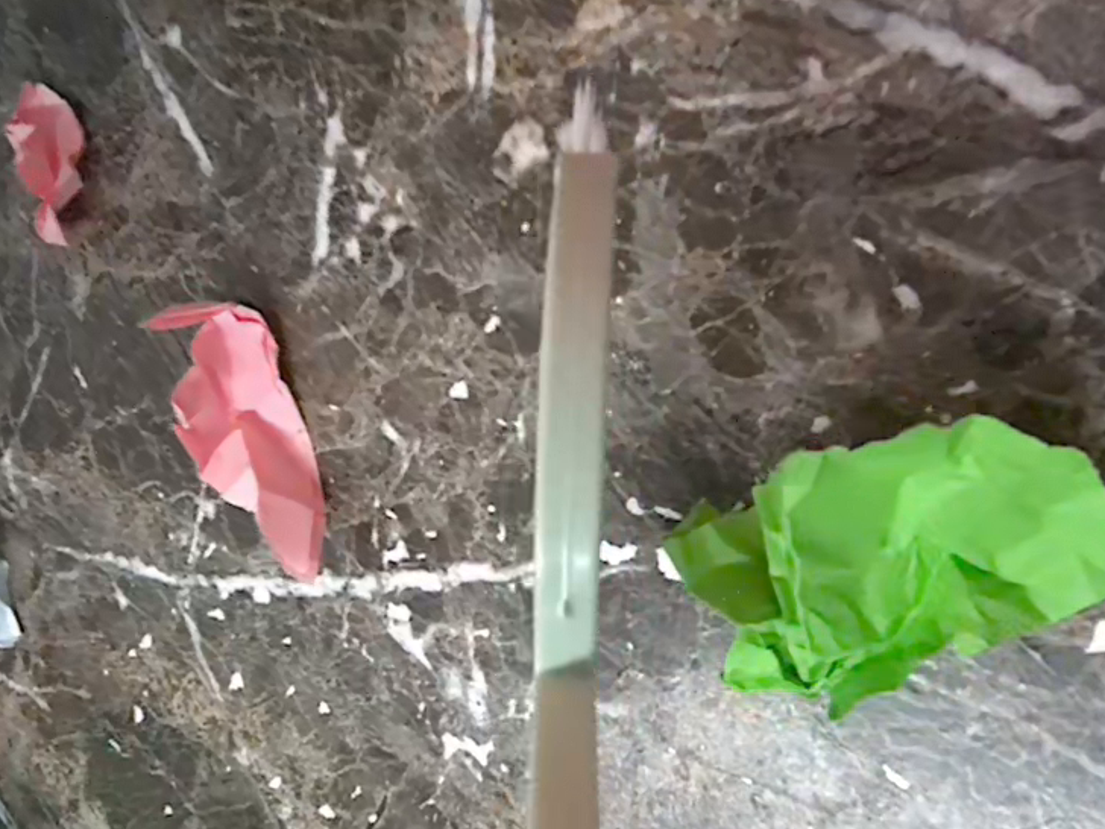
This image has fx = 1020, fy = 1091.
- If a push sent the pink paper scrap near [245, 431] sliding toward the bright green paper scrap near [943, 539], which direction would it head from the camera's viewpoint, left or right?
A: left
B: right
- B
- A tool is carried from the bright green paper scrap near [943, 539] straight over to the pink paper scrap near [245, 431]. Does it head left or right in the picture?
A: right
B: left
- B
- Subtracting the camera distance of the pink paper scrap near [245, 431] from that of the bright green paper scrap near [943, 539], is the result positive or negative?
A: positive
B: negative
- B
